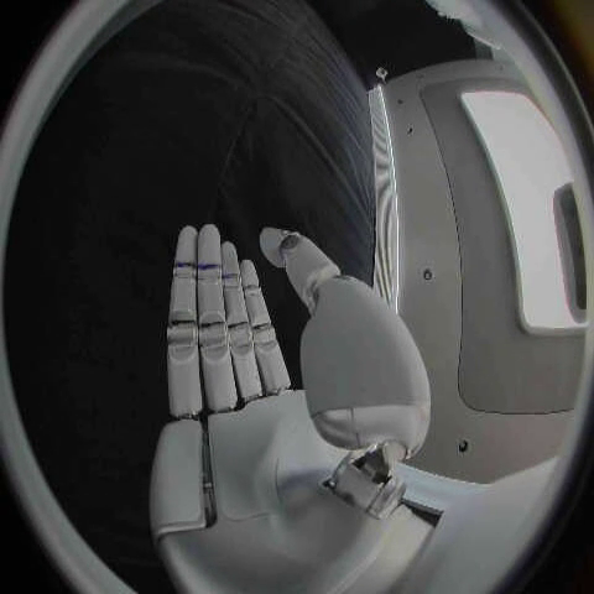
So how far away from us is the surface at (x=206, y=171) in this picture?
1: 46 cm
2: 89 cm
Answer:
1
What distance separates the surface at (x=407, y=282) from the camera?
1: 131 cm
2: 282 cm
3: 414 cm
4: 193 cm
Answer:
1
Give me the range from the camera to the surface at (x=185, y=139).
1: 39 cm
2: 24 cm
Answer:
1
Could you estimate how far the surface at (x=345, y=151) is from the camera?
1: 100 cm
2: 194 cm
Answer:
1
